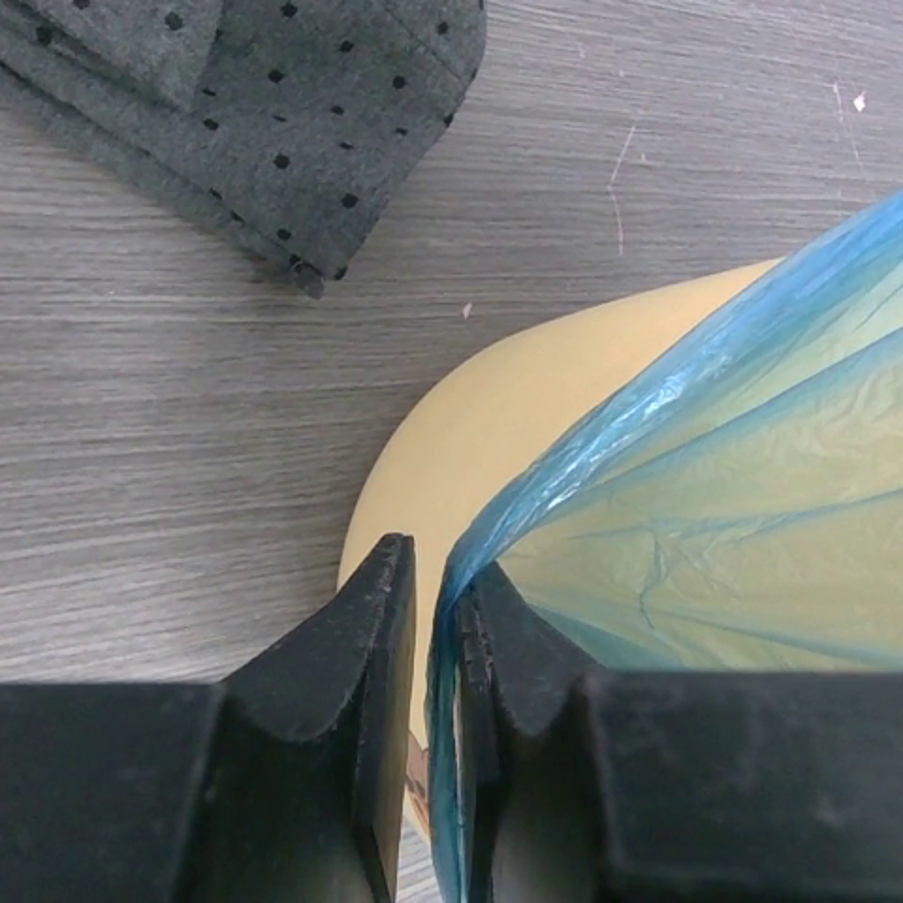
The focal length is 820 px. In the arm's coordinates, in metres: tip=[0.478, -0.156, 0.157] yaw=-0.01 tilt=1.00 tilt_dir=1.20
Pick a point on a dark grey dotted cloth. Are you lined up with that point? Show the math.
Dark grey dotted cloth: at (264, 108)
Where the gripper would land, going straight down: (237, 523)
Gap right in the image: about -0.004 m
Gap up in the image: about 0.122 m
Image right, in the arm's axes = (cos(yaw), sin(yaw)) = (cos(-0.01), sin(-0.01)) = (1.000, -0.010)
Image up, in the arm's axes = (-sin(yaw), cos(yaw)) = (0.010, 1.000)
Move = gap right * image right + gap up * image up = -0.004 * (1.000, -0.010) + 0.122 * (0.010, 1.000) = (-0.003, 0.122) m
Target = tip + move = (0.478, -0.156) + (-0.003, 0.122) = (0.475, -0.034) m
Distance to move = sqrt((-0.003)^2 + 0.122^2) = 0.122 m
Lined up (within 0.02 m)? 0.122 >= 0.02, so no
